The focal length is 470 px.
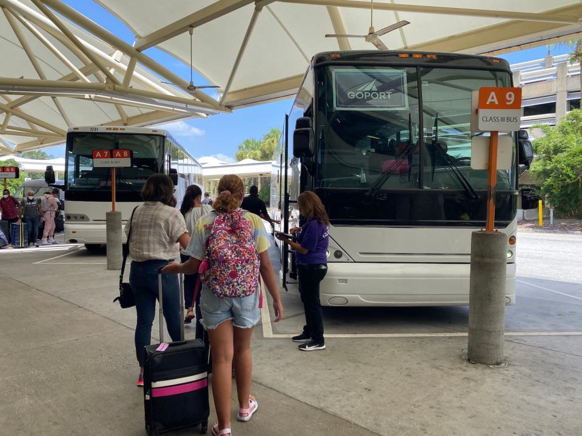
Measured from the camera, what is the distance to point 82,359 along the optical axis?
4.72 m

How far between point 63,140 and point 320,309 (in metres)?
29.0

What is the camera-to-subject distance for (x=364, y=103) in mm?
5621

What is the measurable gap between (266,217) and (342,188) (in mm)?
3147

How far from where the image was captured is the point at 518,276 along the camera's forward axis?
394 inches

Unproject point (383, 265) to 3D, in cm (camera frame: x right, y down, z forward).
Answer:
(110, 56, 558)

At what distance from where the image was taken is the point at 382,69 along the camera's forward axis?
5730 mm

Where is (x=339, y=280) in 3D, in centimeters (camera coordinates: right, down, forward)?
(57, 74, 552)

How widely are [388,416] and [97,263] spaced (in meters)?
9.66

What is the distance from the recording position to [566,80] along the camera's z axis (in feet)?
154

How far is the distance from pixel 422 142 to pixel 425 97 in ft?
1.86

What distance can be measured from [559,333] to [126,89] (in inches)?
605

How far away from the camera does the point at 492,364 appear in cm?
457

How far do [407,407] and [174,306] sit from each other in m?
2.08

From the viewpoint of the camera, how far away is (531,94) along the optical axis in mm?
50219

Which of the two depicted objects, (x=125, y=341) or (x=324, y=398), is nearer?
(x=324, y=398)

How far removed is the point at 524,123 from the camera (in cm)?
5147

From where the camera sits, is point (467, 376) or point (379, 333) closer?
point (467, 376)

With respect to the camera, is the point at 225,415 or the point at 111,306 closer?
the point at 225,415

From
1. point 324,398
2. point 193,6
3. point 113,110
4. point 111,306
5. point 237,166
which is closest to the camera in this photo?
point 324,398

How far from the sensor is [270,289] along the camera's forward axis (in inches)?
128

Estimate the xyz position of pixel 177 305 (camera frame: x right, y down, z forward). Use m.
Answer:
(-0.99, 0.76, 4.11)

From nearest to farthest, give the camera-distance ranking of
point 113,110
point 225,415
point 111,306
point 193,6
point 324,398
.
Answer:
point 225,415 < point 324,398 < point 111,306 < point 193,6 < point 113,110
